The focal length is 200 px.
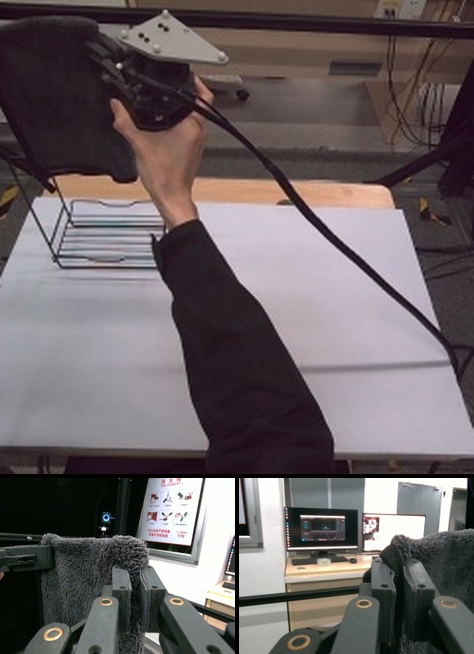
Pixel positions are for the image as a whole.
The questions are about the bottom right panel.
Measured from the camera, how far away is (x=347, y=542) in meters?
1.798

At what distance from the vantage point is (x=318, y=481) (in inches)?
71.58

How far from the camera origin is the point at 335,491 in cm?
187.7

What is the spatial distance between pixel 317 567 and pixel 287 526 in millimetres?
477

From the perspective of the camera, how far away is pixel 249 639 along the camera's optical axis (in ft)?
4.309

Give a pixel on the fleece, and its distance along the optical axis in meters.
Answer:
(463, 571), 0.134 meters

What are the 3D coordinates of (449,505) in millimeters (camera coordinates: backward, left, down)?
(-5404, -2707, -1755)

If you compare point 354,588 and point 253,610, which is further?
point 253,610

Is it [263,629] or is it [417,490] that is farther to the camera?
[417,490]

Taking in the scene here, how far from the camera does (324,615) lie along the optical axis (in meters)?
1.477

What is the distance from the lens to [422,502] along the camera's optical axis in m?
5.106

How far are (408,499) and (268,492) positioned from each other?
14.532 ft

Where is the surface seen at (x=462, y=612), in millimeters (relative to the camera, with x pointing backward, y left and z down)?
(-63, -35, 15)

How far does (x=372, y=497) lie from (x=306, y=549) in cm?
323.3

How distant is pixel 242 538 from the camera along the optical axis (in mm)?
1162

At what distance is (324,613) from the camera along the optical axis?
1.473m

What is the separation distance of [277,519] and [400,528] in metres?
1.076

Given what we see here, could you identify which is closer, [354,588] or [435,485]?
[354,588]
